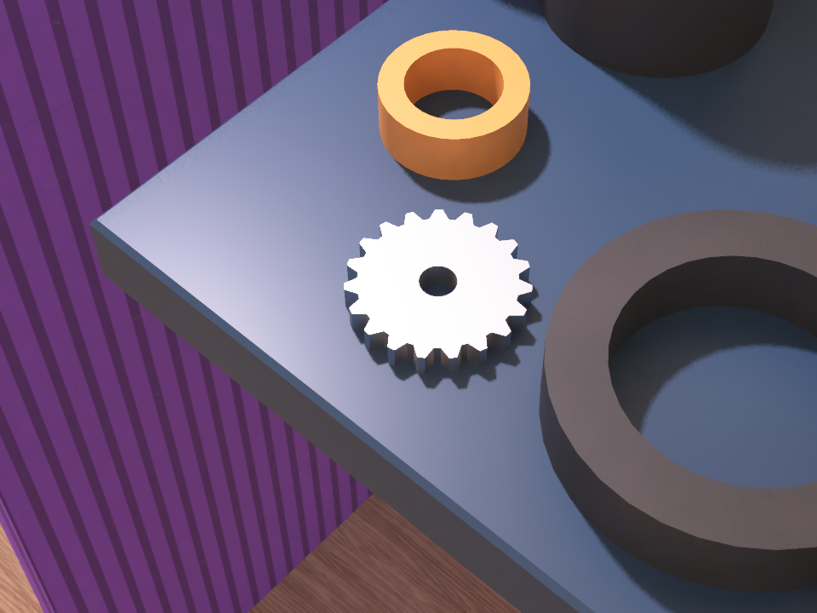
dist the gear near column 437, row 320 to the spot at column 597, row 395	58 mm.
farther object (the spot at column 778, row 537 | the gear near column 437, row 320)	The gear near column 437, row 320.
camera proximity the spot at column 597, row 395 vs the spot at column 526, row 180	The spot at column 597, row 395.
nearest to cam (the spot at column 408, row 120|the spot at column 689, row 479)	The spot at column 689, row 479.
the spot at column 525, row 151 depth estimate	482 mm.
